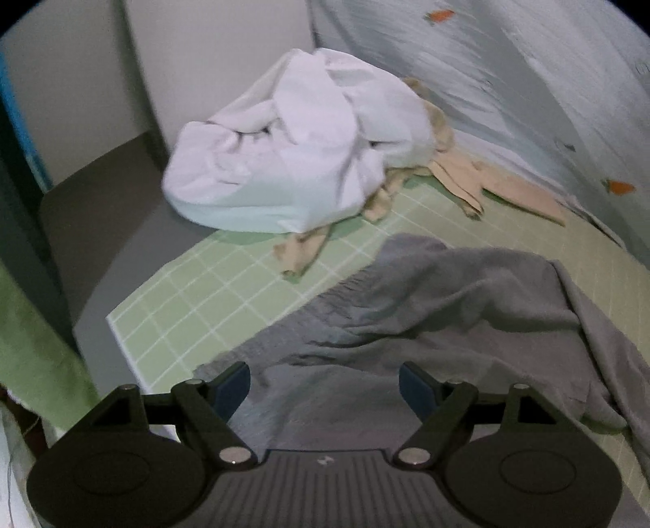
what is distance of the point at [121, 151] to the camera 0.449 m.
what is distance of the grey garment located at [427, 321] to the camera 0.293 m.
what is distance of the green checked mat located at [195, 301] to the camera 0.326 m.
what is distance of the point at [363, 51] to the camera 0.531 m.
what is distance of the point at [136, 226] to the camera 0.415 m.
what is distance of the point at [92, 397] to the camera 0.346 m.
